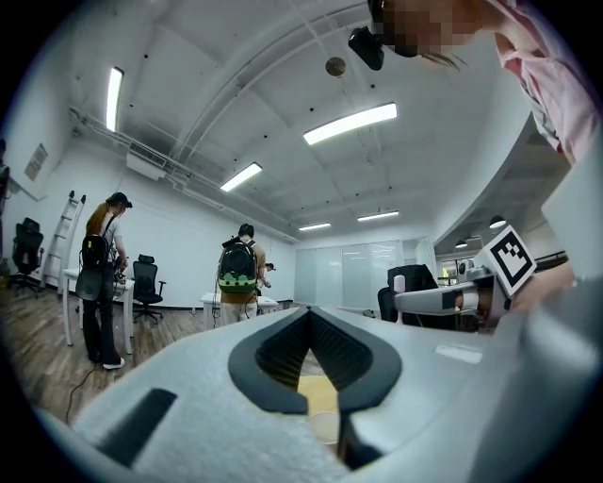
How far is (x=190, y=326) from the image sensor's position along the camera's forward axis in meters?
1.873

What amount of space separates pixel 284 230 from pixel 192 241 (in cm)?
320.3

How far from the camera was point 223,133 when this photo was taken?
2.146 meters

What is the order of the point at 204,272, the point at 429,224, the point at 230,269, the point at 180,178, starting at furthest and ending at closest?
the point at 429,224 > the point at 204,272 > the point at 180,178 > the point at 230,269

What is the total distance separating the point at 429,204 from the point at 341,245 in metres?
3.566

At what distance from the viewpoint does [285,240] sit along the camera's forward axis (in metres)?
5.722

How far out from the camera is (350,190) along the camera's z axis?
13.118ft

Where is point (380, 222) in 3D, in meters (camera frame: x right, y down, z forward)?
(2.756, -0.659, 4.765)

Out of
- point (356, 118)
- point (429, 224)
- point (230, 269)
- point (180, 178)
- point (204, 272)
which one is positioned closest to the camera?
point (230, 269)

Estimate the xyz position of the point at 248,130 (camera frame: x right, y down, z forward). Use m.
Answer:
(-1.041, -2.057, 2.177)

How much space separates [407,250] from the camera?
4147 millimetres

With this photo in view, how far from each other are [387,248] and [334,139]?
146.81 inches

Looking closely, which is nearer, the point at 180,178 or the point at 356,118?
the point at 356,118

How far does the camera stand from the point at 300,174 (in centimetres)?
344.5

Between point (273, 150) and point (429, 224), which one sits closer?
point (273, 150)

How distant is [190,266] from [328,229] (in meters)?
4.735

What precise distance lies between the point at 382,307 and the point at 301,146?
118.94 inches

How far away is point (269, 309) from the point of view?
1.611 m

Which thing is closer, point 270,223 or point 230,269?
point 230,269

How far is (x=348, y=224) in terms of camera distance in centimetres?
529.9

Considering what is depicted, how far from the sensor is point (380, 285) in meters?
4.154

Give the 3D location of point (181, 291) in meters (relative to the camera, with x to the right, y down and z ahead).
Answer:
(-2.860, 1.207, 2.611)

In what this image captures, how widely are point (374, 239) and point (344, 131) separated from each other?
398.2 centimetres
